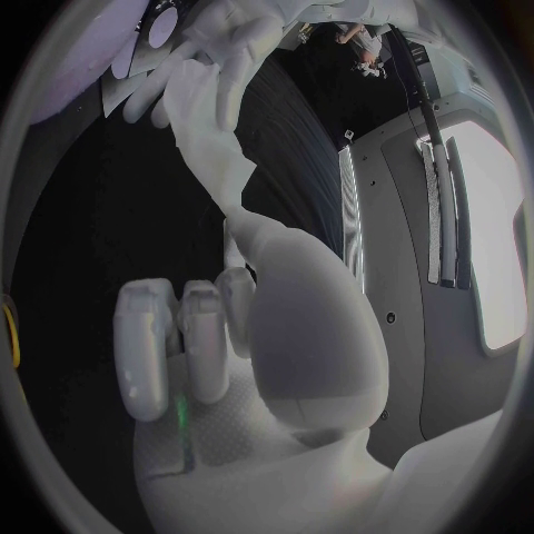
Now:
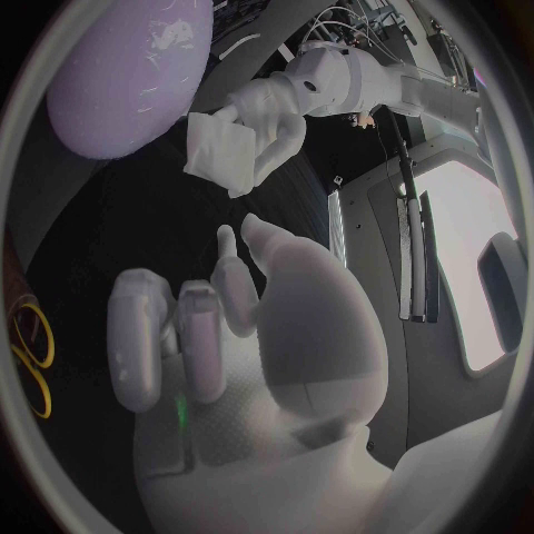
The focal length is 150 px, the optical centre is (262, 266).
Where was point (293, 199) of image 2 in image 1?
[300, 154]
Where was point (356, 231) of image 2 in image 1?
[370, 189]
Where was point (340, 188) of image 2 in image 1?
[352, 143]
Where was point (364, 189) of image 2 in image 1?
[377, 144]
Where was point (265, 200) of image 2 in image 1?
[269, 155]
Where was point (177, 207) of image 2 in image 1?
[169, 172]
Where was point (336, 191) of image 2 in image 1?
[347, 147]
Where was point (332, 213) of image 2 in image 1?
[343, 169]
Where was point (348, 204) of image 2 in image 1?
[361, 160]
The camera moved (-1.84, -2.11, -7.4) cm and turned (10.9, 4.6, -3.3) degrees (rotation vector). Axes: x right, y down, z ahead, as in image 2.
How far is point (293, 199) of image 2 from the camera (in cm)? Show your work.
Same point in image 1: (300, 154)
Lens distortion: too large to triangulate
Depth by eye ~ 140.8 cm
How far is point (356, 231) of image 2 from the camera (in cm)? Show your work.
Same point in image 1: (370, 189)
Lens distortion: too large to triangulate
Depth by eye ~ 189.1 cm
